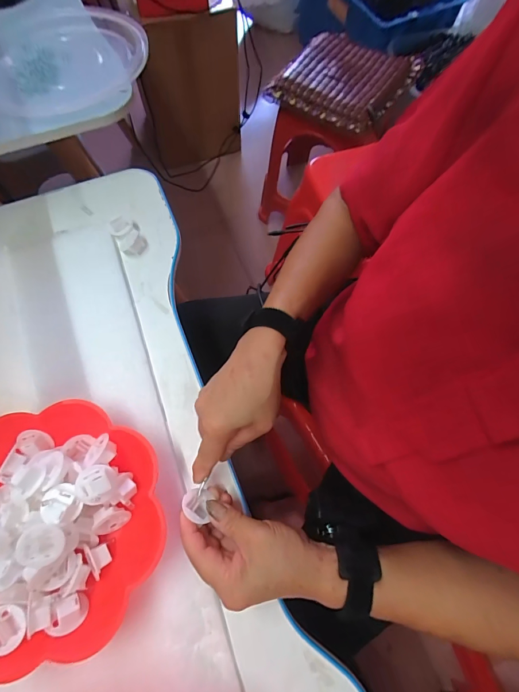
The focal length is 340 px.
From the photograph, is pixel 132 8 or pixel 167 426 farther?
pixel 132 8

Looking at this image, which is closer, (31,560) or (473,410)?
(473,410)

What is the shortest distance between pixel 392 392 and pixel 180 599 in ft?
0.870

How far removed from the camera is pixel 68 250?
440mm

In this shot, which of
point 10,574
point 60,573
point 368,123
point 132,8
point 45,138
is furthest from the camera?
point 132,8

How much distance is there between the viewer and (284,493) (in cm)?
90.3

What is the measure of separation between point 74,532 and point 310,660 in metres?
0.236

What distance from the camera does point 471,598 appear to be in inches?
10.28

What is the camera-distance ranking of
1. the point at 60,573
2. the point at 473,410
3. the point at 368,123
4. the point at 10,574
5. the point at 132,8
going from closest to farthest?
the point at 473,410 < the point at 10,574 < the point at 60,573 < the point at 368,123 < the point at 132,8

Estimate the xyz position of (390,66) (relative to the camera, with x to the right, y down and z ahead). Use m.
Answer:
(0.342, -0.729, 0.883)

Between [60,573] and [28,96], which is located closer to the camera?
[60,573]

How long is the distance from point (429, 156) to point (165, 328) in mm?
309

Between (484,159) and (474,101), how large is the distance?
0.143ft

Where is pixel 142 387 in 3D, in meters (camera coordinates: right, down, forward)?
(-0.128, 0.045, 0.371)

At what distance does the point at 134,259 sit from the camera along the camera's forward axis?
43.6cm

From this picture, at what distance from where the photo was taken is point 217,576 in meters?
0.268

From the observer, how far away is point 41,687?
0.289 meters

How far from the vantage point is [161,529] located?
0.941ft

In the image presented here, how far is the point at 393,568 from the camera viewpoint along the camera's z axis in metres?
0.281

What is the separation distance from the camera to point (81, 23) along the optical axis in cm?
49.7

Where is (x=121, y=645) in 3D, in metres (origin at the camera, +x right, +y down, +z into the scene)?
(-0.120, 0.261, 0.295)

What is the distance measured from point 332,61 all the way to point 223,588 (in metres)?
1.149

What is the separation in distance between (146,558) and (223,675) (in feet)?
0.402
